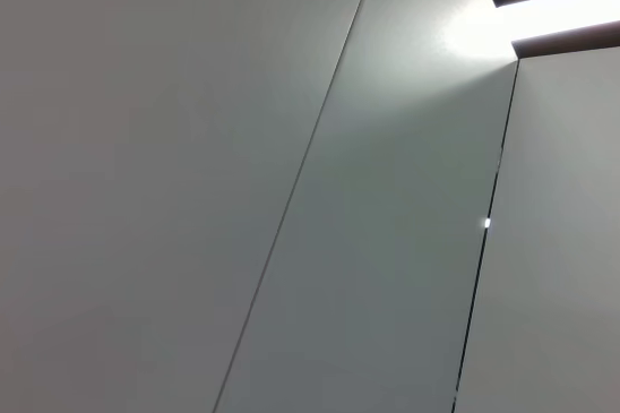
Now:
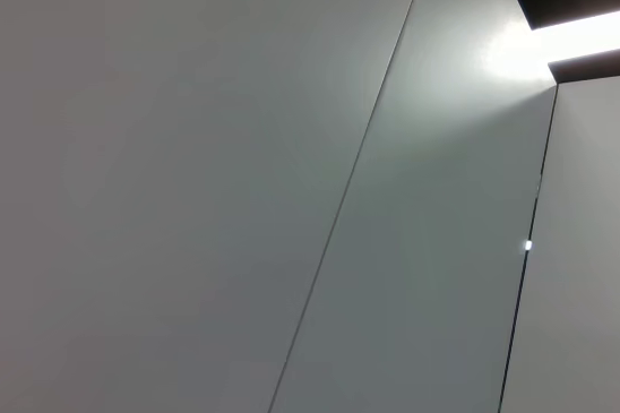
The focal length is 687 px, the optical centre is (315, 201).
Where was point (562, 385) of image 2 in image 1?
[520, 360]
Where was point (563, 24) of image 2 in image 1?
[524, 2]
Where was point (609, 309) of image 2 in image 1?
[566, 284]
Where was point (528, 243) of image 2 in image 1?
[488, 221]
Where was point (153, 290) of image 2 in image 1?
[95, 266]
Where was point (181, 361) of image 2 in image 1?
[127, 341]
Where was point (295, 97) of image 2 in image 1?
[250, 65]
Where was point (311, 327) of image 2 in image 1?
[266, 305]
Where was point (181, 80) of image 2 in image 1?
[125, 43]
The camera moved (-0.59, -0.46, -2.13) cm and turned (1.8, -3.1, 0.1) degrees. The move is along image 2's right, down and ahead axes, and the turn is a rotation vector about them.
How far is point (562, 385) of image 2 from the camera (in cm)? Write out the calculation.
In image 1: (520, 360)
Lens distortion: small
With the camera's turn undone = (520, 360) rotated by (-1.8, 3.1, -0.1) degrees = (563, 386)
Parallax in x = 563 - 562 = 1 px, too small to triangulate
Depth ~ 83.5 cm
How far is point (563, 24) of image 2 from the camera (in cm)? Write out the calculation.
In image 1: (524, 2)
Lens distortion: small
With the camera's turn undone = (524, 2) rotated by (-1.8, 3.1, -0.1) degrees = (563, 21)
Parallax in y = 21 - 24 = -3 px, too small to triangulate
Depth ~ 300.2 cm
